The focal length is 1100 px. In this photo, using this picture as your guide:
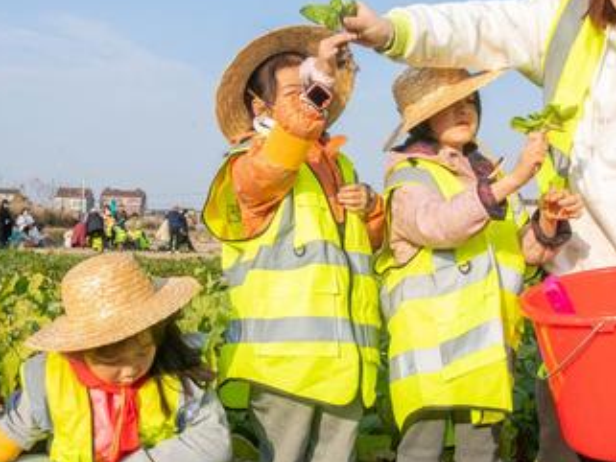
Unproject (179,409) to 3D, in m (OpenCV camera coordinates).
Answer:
(-0.38, 0.52, 3.22)

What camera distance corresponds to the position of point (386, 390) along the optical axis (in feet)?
14.3

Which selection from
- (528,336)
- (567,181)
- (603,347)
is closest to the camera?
(603,347)

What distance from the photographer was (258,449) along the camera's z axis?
149 inches

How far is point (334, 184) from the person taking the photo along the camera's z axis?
3446mm

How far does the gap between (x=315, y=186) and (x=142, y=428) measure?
2.94 feet

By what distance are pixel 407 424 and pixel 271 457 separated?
1.41 ft

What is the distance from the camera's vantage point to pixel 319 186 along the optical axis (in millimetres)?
3409

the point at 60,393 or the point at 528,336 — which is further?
the point at 528,336

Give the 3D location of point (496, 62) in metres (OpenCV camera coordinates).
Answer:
(0.54, -0.48, 3.19)

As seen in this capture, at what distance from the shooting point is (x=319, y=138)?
3.37m

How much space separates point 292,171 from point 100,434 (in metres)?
0.94

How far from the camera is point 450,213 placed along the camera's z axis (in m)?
3.07

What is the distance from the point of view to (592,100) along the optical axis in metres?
2.99

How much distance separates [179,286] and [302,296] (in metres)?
0.36

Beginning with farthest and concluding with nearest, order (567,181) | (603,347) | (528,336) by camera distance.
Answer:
(528,336) > (567,181) > (603,347)

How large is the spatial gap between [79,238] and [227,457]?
106 feet

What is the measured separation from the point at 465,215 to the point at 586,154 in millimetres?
359

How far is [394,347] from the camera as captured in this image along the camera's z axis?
10.8 feet

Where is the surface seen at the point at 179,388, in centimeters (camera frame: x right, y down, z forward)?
(-38, 46, 324)

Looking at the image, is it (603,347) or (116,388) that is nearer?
(603,347)

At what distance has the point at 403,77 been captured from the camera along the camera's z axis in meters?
3.49
